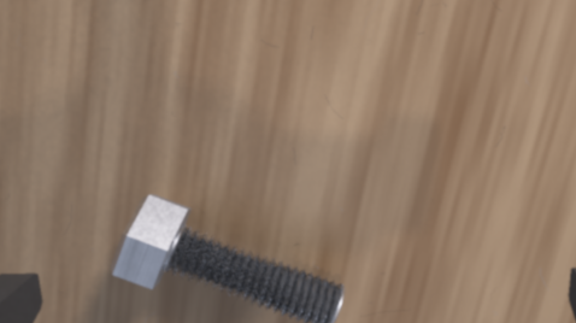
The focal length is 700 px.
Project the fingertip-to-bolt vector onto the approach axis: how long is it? 9.2 cm.
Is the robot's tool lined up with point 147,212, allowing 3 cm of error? No.
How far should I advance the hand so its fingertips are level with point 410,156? 10.7 cm.
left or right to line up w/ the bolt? Left.
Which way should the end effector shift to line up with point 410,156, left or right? Right.
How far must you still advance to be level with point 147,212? 9.3 cm.
